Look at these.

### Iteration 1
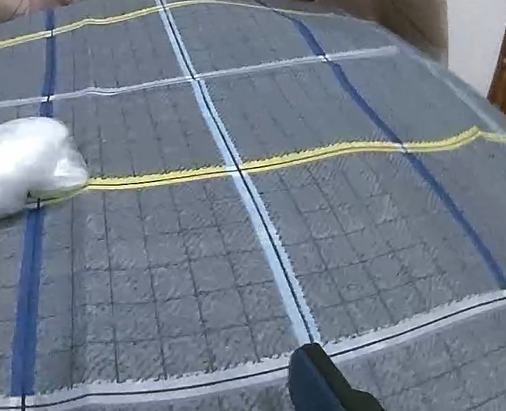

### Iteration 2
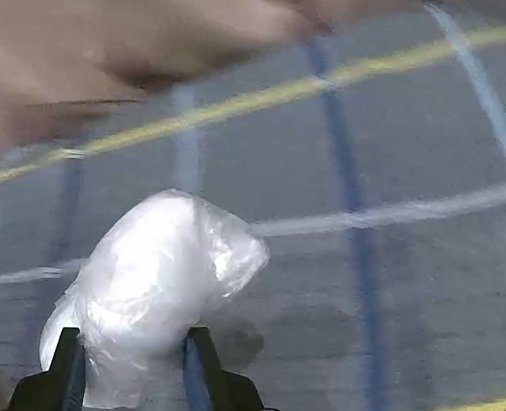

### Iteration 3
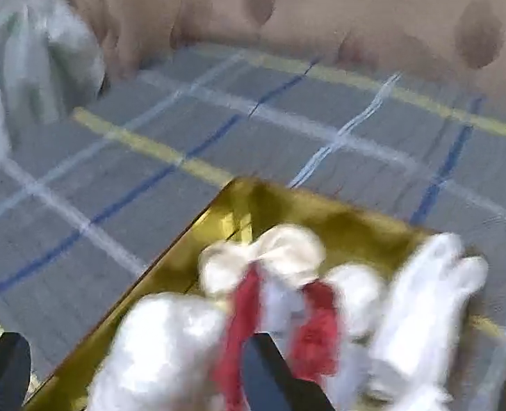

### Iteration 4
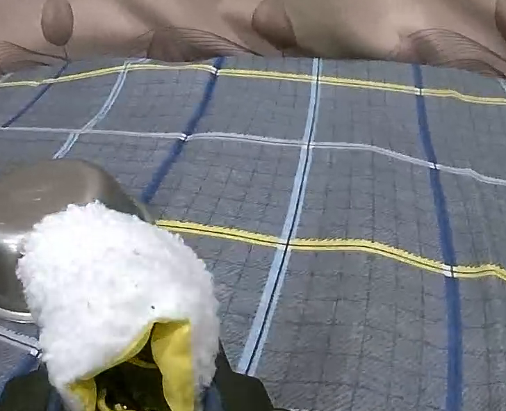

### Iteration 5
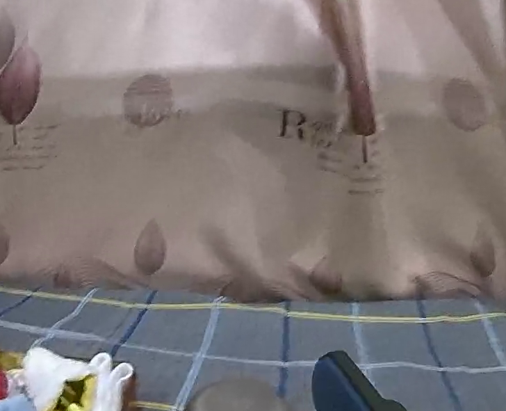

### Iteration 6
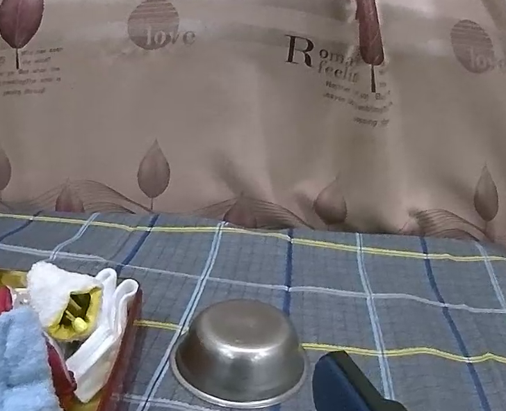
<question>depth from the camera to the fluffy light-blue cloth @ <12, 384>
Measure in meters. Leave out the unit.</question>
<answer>0.234</answer>
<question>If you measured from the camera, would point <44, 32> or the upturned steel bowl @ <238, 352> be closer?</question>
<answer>upturned steel bowl @ <238, 352></answer>
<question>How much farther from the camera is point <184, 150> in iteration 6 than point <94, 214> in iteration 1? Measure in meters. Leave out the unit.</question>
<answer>0.450</answer>
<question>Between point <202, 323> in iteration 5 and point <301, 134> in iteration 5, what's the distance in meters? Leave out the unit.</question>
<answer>0.295</answer>
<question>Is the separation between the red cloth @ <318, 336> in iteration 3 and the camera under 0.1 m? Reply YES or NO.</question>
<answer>NO</answer>
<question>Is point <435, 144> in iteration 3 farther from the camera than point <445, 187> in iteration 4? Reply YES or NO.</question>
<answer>YES</answer>
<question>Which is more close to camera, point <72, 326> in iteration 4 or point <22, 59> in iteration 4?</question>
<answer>point <72, 326> in iteration 4</answer>
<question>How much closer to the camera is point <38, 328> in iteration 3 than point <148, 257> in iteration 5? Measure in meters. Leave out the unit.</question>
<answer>0.398</answer>
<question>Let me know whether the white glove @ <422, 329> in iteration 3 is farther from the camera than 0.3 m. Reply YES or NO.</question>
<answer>NO</answer>
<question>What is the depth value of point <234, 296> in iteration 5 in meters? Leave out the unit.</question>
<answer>0.651</answer>
